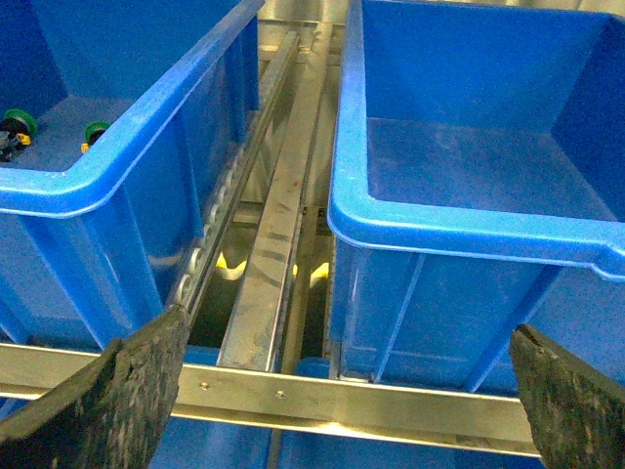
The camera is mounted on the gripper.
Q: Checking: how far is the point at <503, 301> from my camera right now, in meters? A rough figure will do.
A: 0.20 meters.
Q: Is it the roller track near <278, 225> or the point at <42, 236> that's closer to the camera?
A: The point at <42, 236>.
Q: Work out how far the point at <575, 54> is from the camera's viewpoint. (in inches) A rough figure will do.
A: 21 inches.
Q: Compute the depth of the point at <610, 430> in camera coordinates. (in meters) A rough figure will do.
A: 0.07 meters.
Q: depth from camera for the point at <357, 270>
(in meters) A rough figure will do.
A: 0.20 meters.
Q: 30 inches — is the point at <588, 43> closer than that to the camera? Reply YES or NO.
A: YES.
